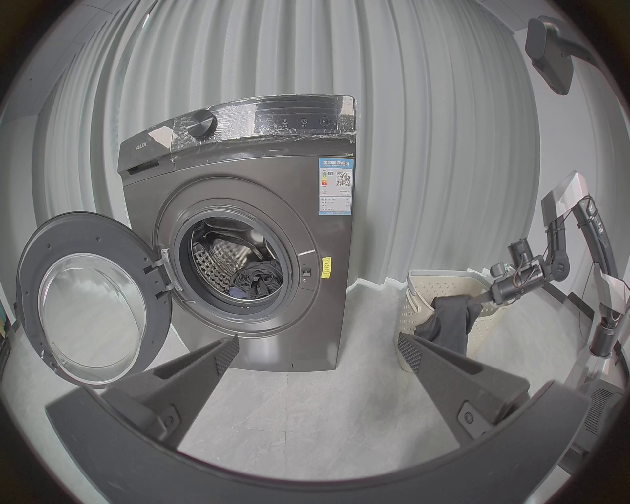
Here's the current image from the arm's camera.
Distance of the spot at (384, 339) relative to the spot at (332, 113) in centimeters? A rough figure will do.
88
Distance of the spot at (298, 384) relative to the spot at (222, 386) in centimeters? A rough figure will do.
30
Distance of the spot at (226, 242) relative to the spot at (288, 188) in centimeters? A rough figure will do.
50
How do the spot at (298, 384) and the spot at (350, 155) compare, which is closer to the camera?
spot at (350, 155)
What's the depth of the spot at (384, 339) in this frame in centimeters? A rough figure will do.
73
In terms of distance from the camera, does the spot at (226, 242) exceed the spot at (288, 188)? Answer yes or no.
yes
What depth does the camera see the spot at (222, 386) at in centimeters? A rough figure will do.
51
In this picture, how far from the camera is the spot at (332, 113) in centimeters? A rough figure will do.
26
